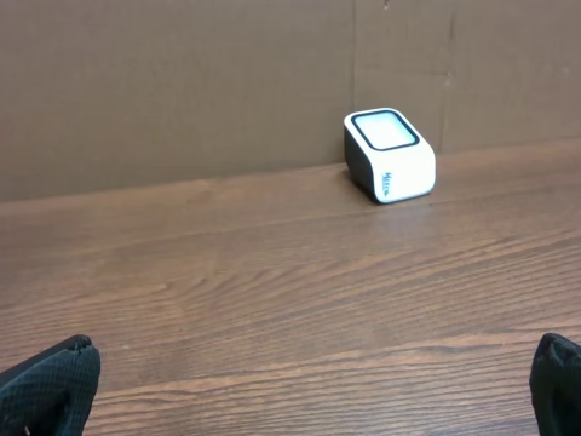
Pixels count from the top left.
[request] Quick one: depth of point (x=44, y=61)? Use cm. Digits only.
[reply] 54.2
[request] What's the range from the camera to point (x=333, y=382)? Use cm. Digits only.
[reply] 28.3
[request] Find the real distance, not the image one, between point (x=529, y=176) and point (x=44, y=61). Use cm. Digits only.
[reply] 68.7
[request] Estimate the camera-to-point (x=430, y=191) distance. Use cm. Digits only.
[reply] 52.1
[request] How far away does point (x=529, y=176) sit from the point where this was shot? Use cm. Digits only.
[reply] 53.6
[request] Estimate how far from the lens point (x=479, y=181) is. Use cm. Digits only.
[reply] 53.8
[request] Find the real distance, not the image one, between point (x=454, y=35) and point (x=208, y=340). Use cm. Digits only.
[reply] 52.5
